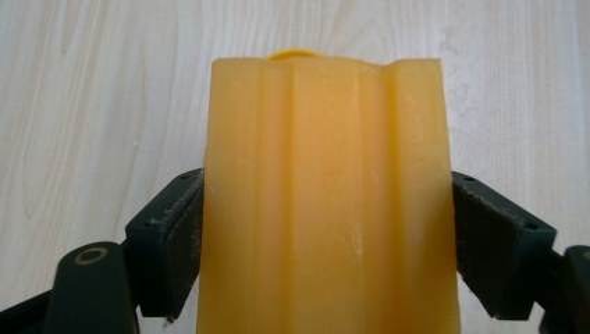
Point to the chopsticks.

I don't see the chopsticks anywhere in the frame.

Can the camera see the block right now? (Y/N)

Y

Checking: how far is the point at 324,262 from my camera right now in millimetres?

70 mm

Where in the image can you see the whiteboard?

I don't see any whiteboard in this image.

